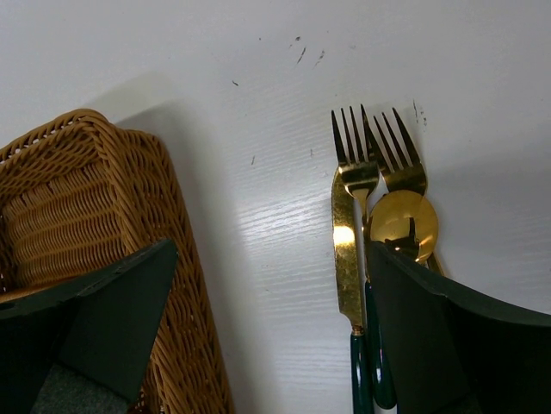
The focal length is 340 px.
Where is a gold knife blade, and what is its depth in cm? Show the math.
Pixel: (349, 284)
Endpoints: (337, 170), (354, 326)
Size in pixels = √((354 − 337)² + (326 − 170)²) = 157 px
True size ≈ 10.3 cm
Depth = focal length × true size ÷ size in pixels = 340 × 10.3 ÷ 157 = 22.3 cm
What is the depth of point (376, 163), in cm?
20.9
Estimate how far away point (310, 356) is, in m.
0.244
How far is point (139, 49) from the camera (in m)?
0.291
